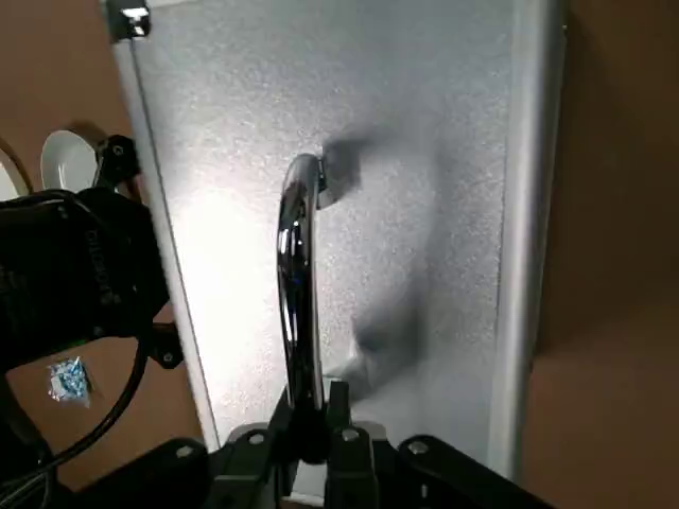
Which is farther away in this picture, the surface at 660,178 or the curved handle at 295,276? Answer in JSON.
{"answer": "surface at 660,178"}

From the surface at 533,80, how far is the curved handle at 295,276 (metres)? Answer in JSON.
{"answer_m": 0.100}

Find the distance between the surface at 80,399 and the surface at 396,65. (in metres) Answer in JSON.
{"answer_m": 0.905}

